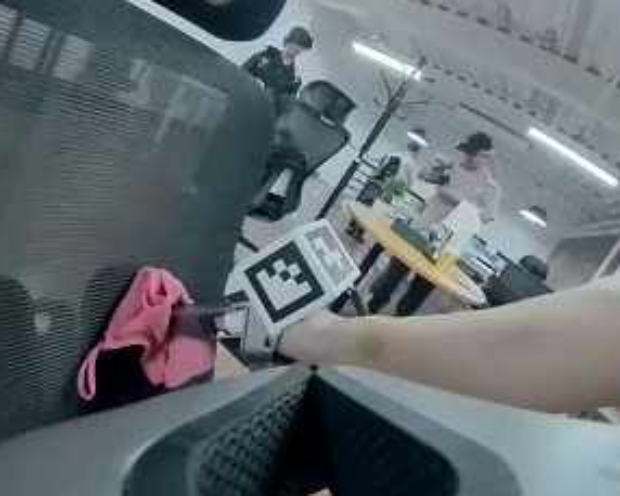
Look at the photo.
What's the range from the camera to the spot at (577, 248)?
416.5 centimeters

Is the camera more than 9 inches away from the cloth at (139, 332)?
yes

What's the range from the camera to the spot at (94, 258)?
27.0 centimeters

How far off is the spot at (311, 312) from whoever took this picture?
26.3 centimeters

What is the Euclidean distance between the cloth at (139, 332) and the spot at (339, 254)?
20.9 centimeters

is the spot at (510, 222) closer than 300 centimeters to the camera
no

